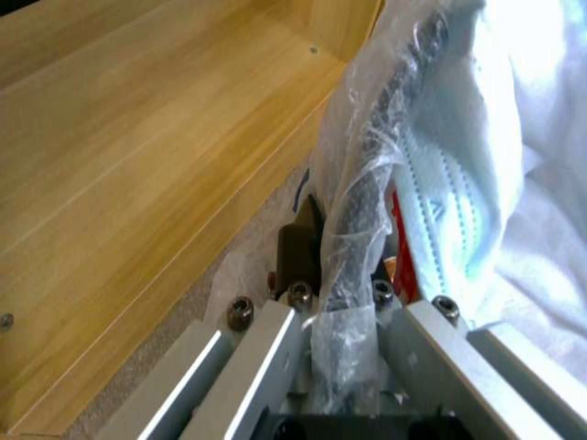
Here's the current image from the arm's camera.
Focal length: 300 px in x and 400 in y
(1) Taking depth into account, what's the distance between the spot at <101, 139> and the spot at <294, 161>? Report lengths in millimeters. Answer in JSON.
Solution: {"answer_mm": 265}
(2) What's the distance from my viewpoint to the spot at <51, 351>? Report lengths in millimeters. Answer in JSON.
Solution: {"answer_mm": 271}
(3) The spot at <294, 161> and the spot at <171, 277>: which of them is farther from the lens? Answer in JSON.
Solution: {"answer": "spot at <294, 161>"}
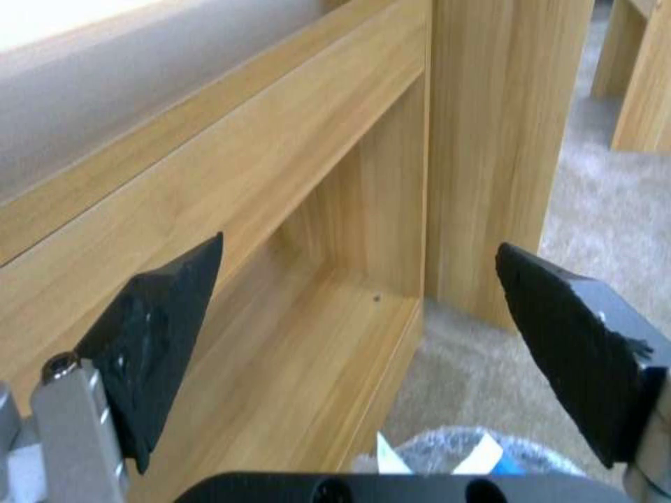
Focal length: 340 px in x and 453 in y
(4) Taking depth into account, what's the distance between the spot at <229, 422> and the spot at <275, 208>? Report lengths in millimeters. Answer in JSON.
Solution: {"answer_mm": 351}
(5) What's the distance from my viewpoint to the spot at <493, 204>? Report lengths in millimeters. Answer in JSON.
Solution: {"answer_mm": 569}
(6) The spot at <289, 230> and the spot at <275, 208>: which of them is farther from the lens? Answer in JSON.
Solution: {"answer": "spot at <289, 230>"}
